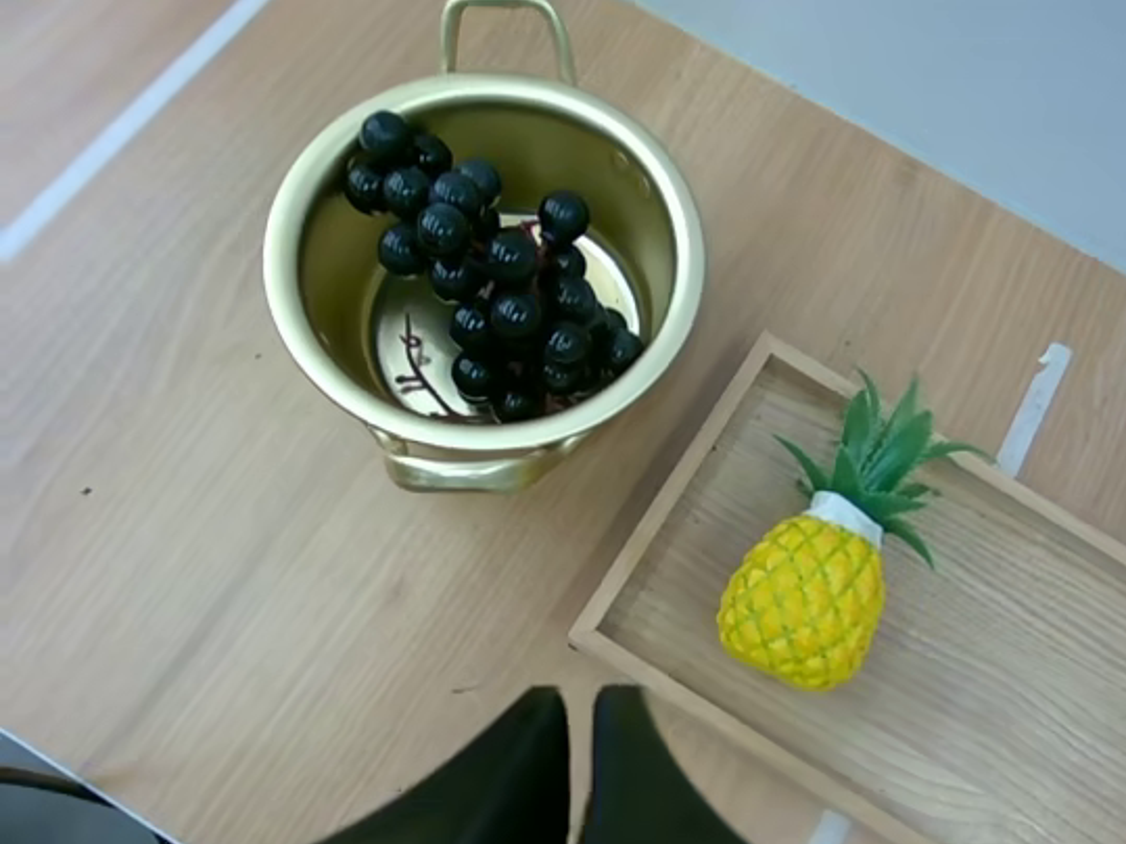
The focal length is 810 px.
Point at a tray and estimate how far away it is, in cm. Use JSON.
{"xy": [1045, 702], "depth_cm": 34.7}
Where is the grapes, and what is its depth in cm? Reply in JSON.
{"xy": [477, 264], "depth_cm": 31.6}
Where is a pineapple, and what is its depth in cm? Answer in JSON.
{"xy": [805, 596], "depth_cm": 28.9}
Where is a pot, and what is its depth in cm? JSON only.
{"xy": [320, 283], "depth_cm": 32.8}
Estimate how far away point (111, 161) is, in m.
0.385
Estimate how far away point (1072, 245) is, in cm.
42.5
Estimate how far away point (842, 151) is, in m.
0.427
